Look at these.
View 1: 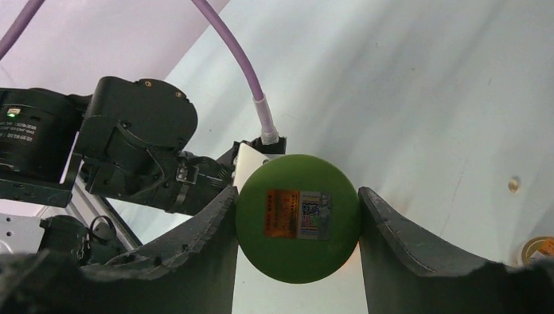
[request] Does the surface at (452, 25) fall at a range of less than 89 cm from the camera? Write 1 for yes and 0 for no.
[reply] 1
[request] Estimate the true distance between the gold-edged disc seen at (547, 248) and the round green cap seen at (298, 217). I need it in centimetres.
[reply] 32.4 cm
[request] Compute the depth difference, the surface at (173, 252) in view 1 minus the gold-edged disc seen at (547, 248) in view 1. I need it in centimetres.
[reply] -23.3 cm
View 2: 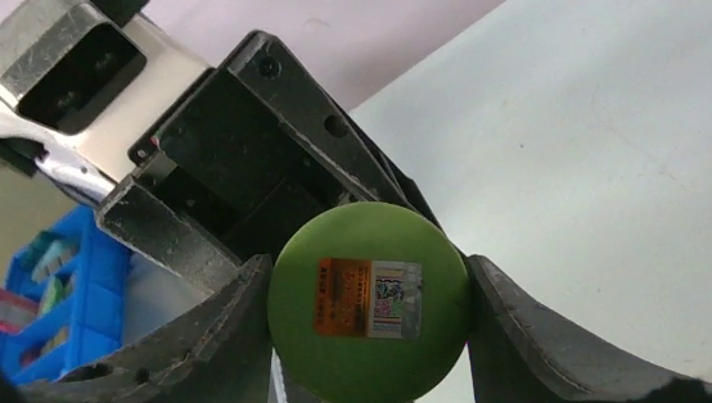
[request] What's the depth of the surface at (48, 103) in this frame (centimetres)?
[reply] 18.4 cm
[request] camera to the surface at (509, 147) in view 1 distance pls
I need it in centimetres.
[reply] 37.3 cm
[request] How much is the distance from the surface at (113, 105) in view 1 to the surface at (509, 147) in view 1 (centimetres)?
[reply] 40.0 cm
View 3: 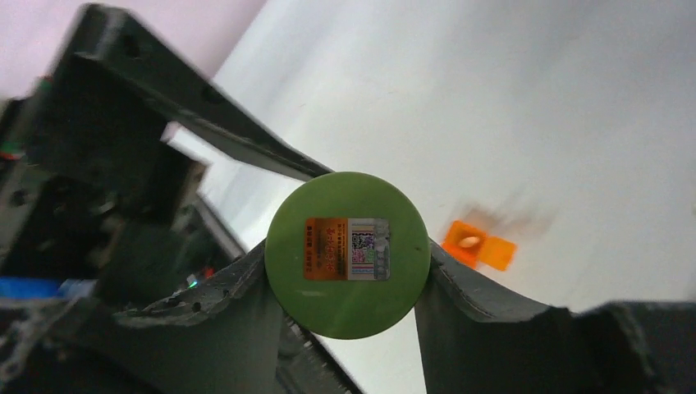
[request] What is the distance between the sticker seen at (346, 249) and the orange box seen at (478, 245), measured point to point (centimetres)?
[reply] 29.3 cm
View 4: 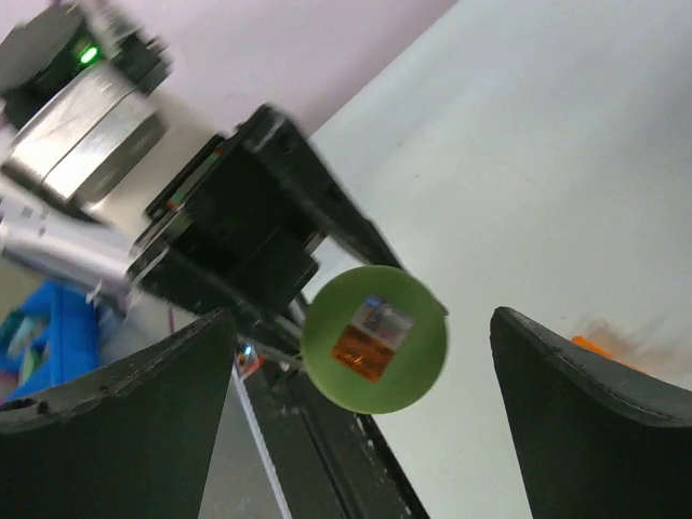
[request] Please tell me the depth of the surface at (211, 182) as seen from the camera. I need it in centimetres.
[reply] 19.8 cm
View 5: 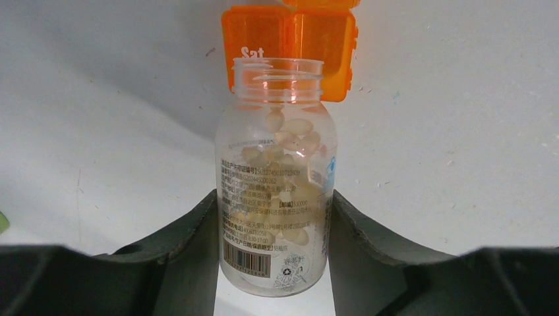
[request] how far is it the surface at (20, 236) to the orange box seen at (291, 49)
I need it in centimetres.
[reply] 40.0 cm
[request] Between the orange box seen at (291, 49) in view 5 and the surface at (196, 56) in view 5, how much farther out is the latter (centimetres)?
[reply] 3.5 cm
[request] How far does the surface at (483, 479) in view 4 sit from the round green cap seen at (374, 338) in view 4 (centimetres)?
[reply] 33.9 cm
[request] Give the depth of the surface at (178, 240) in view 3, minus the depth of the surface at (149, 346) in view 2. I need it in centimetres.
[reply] 10.0 cm
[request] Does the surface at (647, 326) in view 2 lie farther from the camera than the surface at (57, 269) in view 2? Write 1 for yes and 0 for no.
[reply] 0
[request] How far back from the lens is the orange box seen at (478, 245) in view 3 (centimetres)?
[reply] 36.2 cm
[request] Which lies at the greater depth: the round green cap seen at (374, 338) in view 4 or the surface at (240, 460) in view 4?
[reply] the surface at (240, 460) in view 4
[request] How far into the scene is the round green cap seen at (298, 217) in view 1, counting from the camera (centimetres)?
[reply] 12.7 cm
